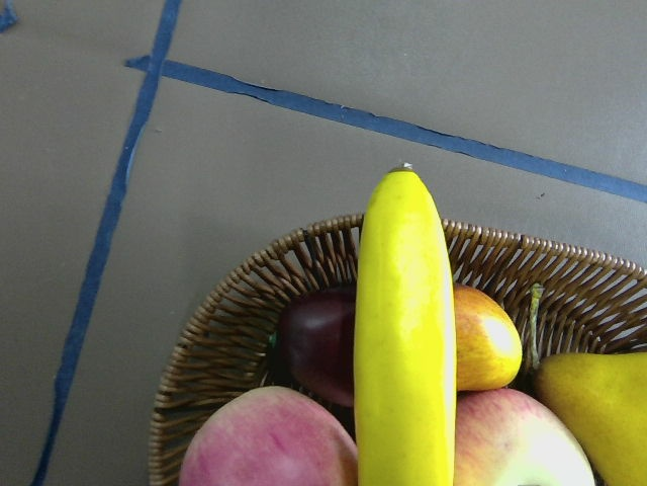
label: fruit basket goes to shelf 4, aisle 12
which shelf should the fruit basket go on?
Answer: the fruit basket should go on shelf 4.
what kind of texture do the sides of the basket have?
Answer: woven
Depth estimate for the spot at pixel (149, 322), please. Measure in millimetres.
Answer: 271 millimeters.
What's the camera depth reading for the spot at pixel (422, 387)? Measure in millimetres.
Answer: 168 millimeters.
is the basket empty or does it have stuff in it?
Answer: the basket has several pieces of fruit in it.
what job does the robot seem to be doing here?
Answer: picking or placing fruit in a basket
